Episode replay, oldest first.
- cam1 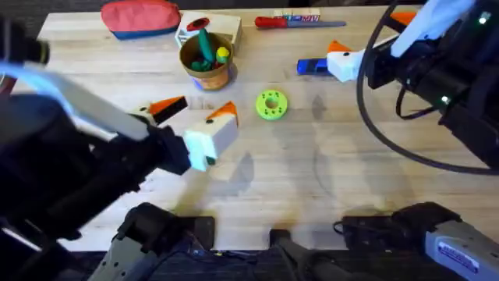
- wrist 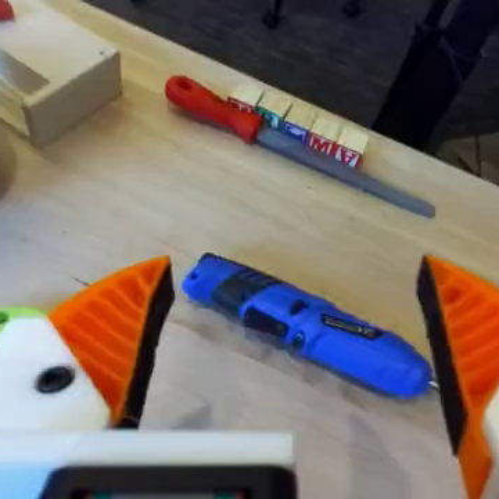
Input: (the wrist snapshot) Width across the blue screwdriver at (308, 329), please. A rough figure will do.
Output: 47 mm
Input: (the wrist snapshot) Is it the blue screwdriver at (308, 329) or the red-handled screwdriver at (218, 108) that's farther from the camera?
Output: The red-handled screwdriver
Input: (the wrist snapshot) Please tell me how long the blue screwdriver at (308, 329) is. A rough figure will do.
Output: 202 mm
